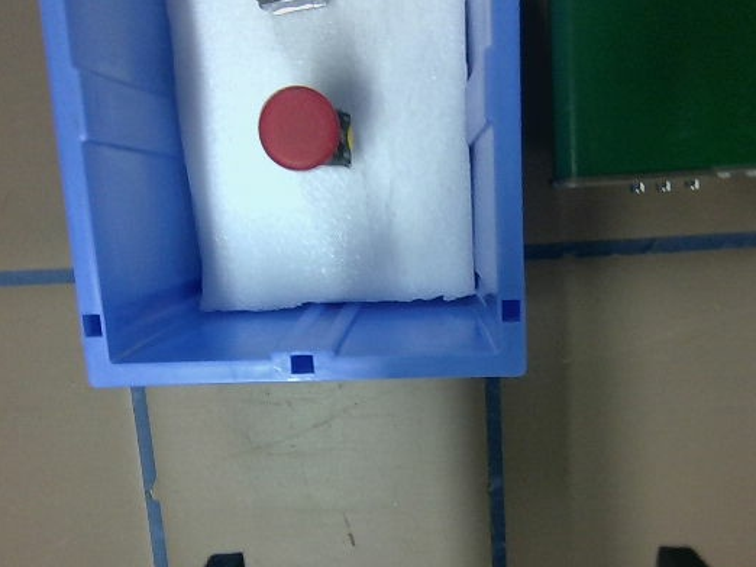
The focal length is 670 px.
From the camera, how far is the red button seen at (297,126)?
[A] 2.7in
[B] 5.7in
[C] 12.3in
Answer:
C
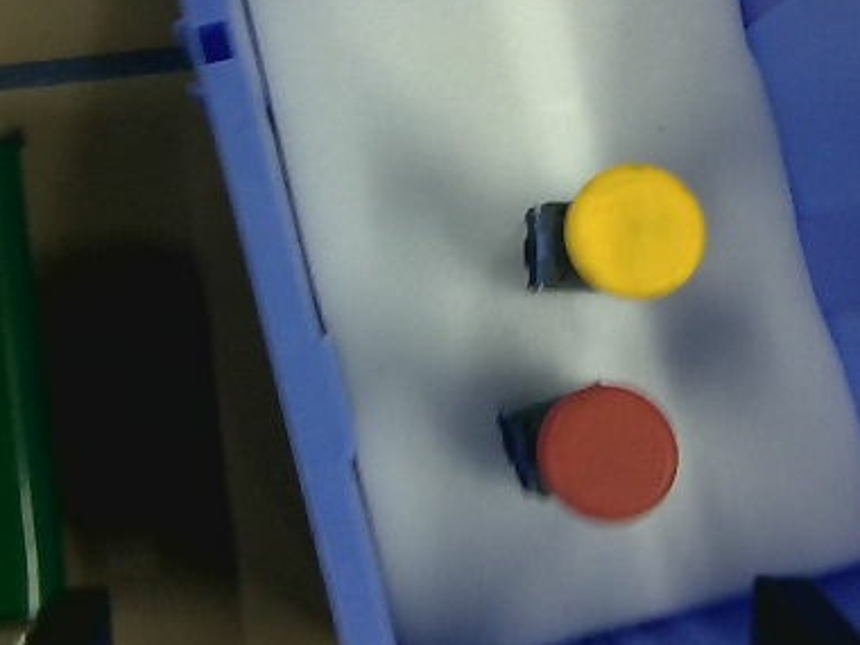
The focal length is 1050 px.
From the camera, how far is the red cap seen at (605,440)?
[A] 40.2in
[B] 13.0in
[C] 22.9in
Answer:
B
